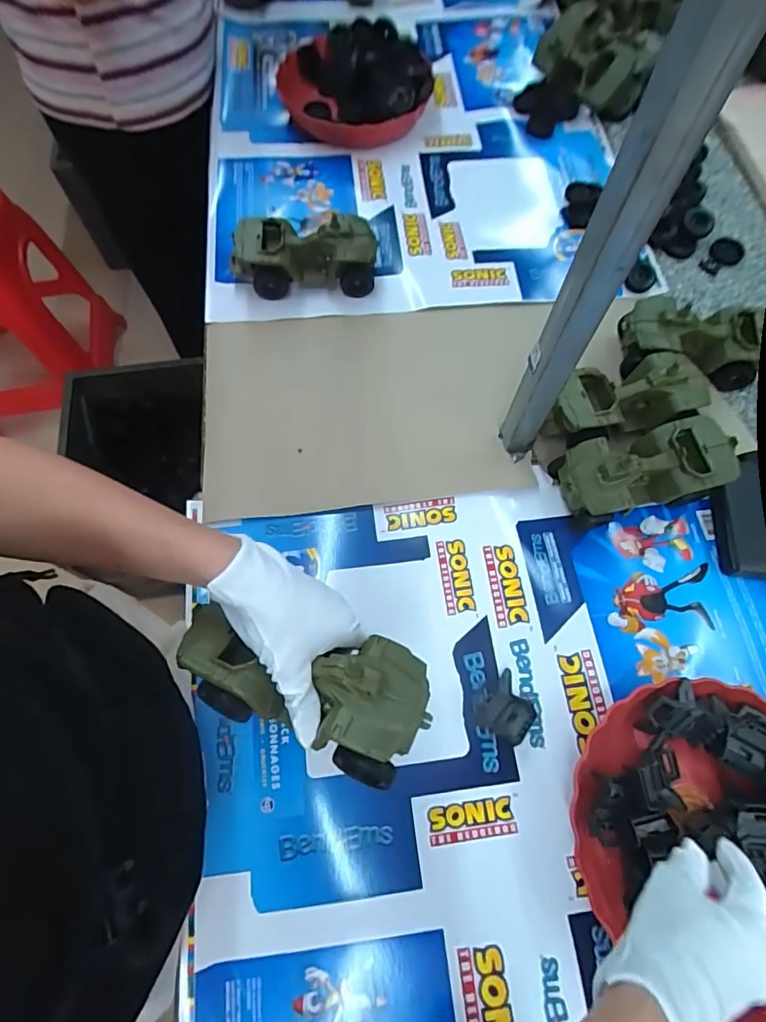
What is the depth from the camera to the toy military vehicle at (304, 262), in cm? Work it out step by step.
Edges: (230, 259), (377, 254)
True size parallel to the image plane ≈ 19.1 cm
Size in pixels = √((377 - 230)² + (259 - 254)²) = 147 px
Focal length ≈ 510 px
Distance = focal length × true size / size in pixels = 510 × 19.1 / 147 = 66.3 cm
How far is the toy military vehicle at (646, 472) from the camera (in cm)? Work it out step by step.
Edges: (558, 486), (735, 446)
True size parallel to the image plane ≈ 19.6 cm
Size in pixels = √((735 - 558)² + (486 - 446)²) = 181 px
Distance = focal length × true size / size in pixels = 510 × 19.6 / 181 = 55.2 cm
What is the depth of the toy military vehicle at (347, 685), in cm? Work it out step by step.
Edges: (191, 616), (428, 729)
True size parallel to the image plane ≈ 18.7 cm
Size in pixels = √((428 - 191)² + (729 - 616)²) = 263 px
Distance = focal length × true size / size in pixels = 510 × 18.7 / 263 = 36.3 cm
